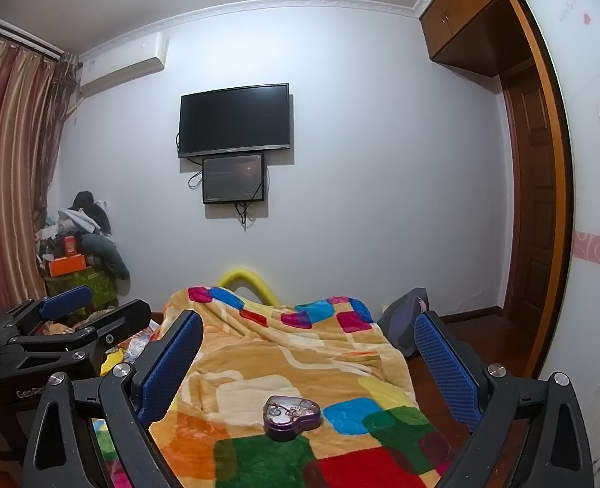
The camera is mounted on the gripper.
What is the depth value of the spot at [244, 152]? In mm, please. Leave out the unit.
1543
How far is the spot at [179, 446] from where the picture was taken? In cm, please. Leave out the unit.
27.8
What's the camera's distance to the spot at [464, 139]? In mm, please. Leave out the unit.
1576
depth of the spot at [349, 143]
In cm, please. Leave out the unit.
158.7
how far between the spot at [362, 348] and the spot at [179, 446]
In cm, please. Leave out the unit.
60.1
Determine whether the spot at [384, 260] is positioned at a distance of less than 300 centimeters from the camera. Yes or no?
yes
